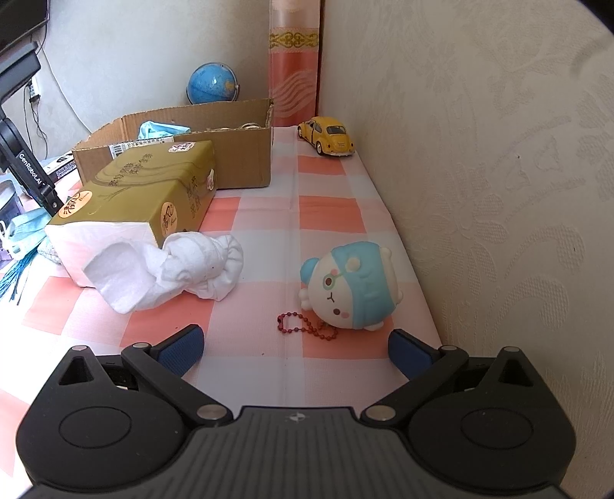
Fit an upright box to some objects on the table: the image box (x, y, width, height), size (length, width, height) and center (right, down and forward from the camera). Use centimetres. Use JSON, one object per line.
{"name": "blue and white toy", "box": [299, 241, 104, 89], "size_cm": [5.2, 3.1, 4.6], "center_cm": [2.2, 2.5, 14.8]}

